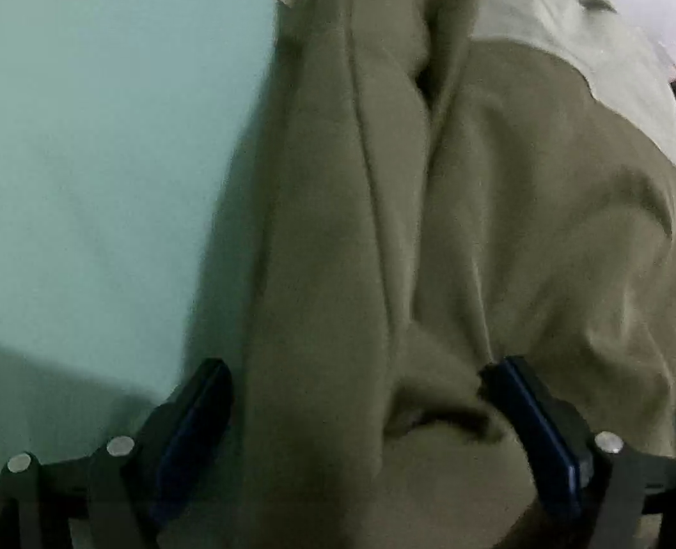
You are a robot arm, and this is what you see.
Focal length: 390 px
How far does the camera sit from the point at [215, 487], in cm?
9.7cm
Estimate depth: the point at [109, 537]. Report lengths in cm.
4.7cm
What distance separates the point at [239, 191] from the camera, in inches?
5.4in
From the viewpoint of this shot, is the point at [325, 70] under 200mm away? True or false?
true
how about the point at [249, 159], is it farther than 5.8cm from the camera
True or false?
true
